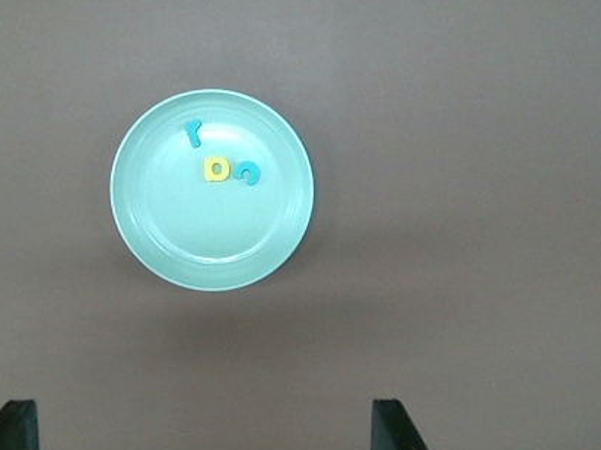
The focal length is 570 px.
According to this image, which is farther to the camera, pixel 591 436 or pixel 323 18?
pixel 591 436

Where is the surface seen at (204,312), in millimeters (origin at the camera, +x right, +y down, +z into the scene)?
(-100, 91, 588)

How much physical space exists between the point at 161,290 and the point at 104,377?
11.5 centimetres

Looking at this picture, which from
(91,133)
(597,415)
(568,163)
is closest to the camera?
(91,133)

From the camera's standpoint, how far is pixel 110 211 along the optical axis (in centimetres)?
56.3

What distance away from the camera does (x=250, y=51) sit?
54.9 cm

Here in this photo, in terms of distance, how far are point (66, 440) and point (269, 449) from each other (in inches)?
8.67

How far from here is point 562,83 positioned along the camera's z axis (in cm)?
57.8

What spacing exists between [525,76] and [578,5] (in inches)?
3.28

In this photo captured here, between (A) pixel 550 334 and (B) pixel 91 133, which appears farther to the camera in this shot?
(A) pixel 550 334

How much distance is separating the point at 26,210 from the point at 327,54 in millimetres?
344

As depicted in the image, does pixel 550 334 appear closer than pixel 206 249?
No

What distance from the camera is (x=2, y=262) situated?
1.848 ft

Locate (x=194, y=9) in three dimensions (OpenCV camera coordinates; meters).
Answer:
(-0.104, -0.212, 0.538)

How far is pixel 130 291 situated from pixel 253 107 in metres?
0.230

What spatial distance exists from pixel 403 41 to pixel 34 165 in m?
0.391

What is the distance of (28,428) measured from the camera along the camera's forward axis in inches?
5.59

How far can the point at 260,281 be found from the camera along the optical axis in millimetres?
587

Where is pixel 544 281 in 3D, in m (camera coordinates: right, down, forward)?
(0.249, 0.058, 0.610)

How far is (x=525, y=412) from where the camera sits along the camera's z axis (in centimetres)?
63.2

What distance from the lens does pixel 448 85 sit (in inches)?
22.42

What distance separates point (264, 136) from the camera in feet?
1.812

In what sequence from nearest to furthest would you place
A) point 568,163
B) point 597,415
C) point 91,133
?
point 91,133 < point 568,163 < point 597,415
